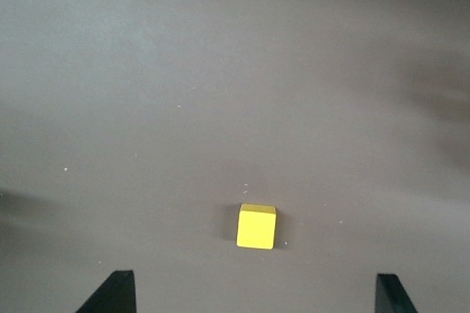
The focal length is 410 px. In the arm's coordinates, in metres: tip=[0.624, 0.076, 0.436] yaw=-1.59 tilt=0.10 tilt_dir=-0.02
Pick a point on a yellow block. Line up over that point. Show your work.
Yellow block: pixel (256, 218)
Where the gripper would land: (276, 172)
Gap right in the image ~ -0.026 m
Gap up in the image ~ -0.058 m
Image right, in the arm's axes = (cos(yaw), sin(yaw)) = (cos(-1.59), sin(-1.59)) = (-0.019, -1.000)
Image up, in the arm's axes = (-sin(yaw), cos(yaw)) = (1.000, -0.019)
Move = gap right * image right + gap up * image up = -0.026 * (-0.019, -1.000) + (-0.058) * (1.000, -0.019) = (-0.058, 0.027) m
Target = tip + move = (0.624, 0.076) + (-0.058, 0.027) = (0.566, 0.103) m
Distance to move = sqrt((-0.058)**2 + 0.027**2) = 0.064 m
Lined up before the move (within 0.02 m)? 0.064 >= 0.02, so no
